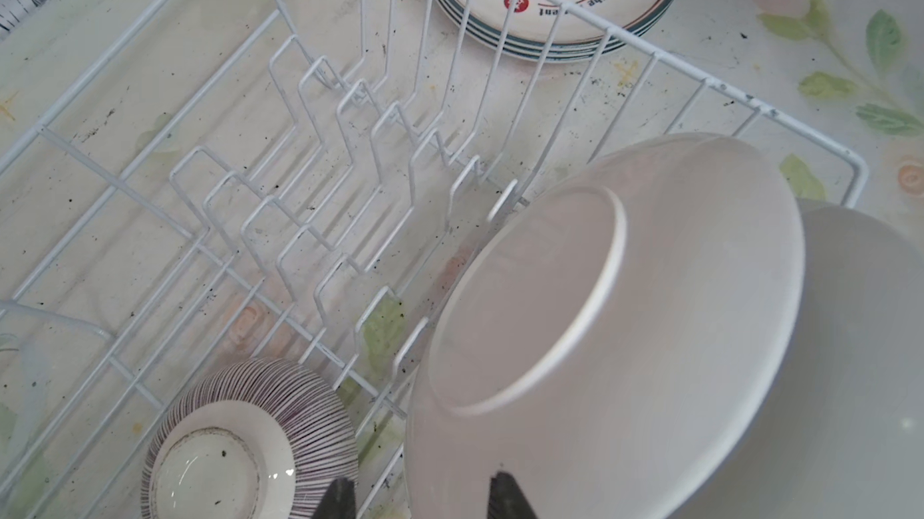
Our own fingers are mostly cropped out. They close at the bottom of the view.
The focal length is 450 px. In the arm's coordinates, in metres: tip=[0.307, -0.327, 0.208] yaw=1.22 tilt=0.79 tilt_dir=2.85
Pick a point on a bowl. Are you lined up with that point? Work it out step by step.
Bowl: at (251, 470)
Where the gripper would land if lowered straight down: (437, 442)
Gap right in the image ~ -0.083 m
Gap up in the image ~ -0.005 m
Image right, in the arm's axes = (cos(yaw), sin(yaw)) = (cos(1.22), sin(1.22)) = (0.344, 0.939)
Image up, in the arm's axes = (-sin(yaw), cos(yaw)) = (-0.939, 0.344)
Move = gap right * image right + gap up * image up = -0.083 * (0.344, 0.939) + (-0.005) * (-0.939, 0.344) = (-0.024, -0.080) m
Goal = tip + move = (0.307, -0.327) + (-0.024, -0.080) = (0.283, -0.407) m
Length of the move = sqrt((-0.024)**2 + (-0.080)**2) = 0.084 m
Lined up (within 0.02 m)? 0.084 >= 0.02, so no
